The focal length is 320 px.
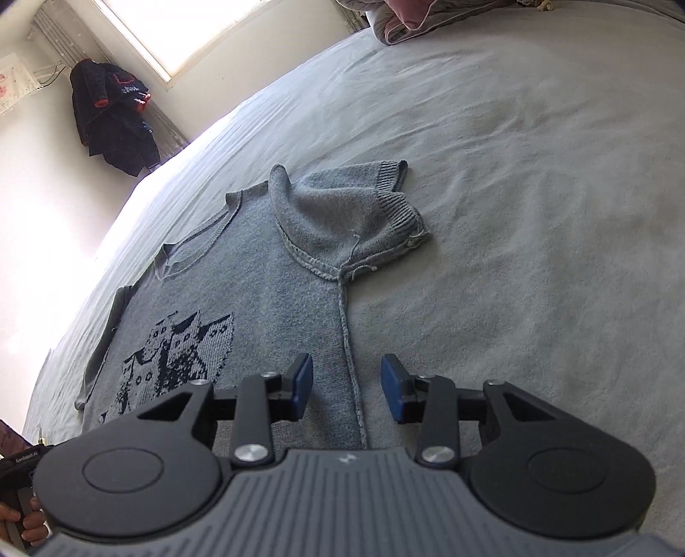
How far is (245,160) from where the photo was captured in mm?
521

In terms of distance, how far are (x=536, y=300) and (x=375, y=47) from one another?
80.1 cm

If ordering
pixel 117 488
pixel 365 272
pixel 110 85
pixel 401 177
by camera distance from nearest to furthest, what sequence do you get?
pixel 117 488, pixel 365 272, pixel 401 177, pixel 110 85

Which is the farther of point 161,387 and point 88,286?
point 88,286

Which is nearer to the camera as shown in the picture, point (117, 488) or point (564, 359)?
point (117, 488)

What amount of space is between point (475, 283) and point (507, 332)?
34mm

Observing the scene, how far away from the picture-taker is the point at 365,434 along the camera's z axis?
13.8 cm

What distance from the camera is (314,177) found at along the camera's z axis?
0.307 meters

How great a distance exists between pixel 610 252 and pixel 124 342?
0.517 meters

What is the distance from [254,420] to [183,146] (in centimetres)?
275.1

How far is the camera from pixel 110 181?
1.834 m

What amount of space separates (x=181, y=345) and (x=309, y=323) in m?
0.152

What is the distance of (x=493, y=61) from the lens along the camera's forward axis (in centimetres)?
28.2

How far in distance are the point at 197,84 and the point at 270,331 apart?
2551mm

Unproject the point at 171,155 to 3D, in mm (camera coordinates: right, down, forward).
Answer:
(-1420, -1056, 2170)

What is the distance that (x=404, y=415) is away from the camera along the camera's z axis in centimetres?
9.2

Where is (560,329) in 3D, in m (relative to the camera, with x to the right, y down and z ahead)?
(0.095, 0.020, 0.117)

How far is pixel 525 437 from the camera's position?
5.5 cm

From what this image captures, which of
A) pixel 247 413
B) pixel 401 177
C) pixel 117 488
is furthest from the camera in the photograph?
pixel 401 177

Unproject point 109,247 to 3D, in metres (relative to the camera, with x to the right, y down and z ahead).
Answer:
(-0.924, -0.146, 0.992)

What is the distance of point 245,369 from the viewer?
0.666 feet

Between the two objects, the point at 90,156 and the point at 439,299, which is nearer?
the point at 439,299

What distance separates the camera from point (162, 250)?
44.3 centimetres
